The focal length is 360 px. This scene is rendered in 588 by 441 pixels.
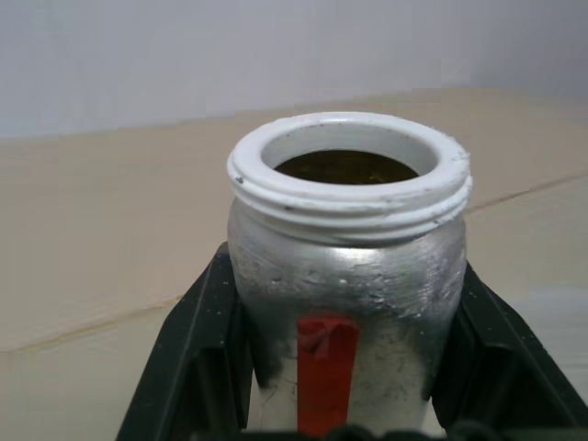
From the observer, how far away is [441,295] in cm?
5.9

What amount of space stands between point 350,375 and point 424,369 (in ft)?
0.047

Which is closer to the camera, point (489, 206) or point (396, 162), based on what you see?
point (396, 162)

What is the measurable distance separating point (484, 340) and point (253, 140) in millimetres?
53

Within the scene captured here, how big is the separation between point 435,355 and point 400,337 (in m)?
0.012

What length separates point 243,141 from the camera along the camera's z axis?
0.218 ft

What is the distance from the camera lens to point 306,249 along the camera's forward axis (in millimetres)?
55

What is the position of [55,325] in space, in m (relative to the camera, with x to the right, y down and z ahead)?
(-0.150, 0.065, 0.220)

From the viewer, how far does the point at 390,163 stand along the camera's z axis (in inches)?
2.85

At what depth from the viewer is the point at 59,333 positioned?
0.215m

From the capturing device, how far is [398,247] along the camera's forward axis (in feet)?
0.180

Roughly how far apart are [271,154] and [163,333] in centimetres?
3.7

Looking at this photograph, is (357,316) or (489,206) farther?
(489,206)

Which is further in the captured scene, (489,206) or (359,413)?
(489,206)

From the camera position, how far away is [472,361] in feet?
0.200

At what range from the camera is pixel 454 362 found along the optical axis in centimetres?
6.6

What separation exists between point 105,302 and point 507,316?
0.243m

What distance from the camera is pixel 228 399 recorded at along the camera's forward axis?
6.2cm

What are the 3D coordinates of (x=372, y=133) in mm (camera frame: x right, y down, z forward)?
(15, -18, 71)

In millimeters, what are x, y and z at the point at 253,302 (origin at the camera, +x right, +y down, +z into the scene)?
(-8, 14, 64)

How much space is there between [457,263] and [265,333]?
3.5 cm
